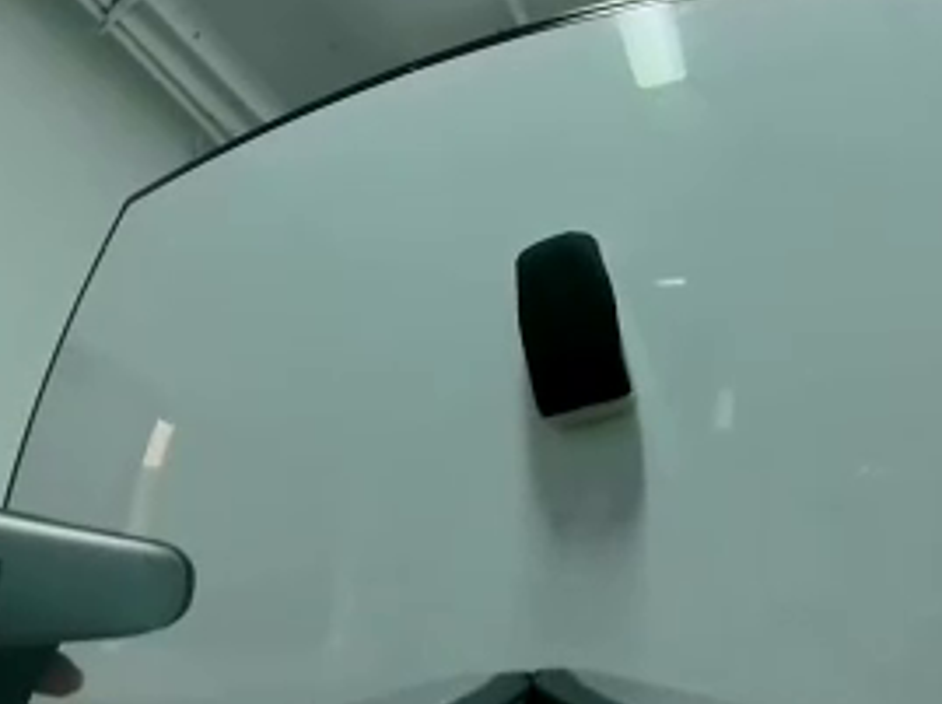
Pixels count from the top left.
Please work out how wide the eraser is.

0.057 metres

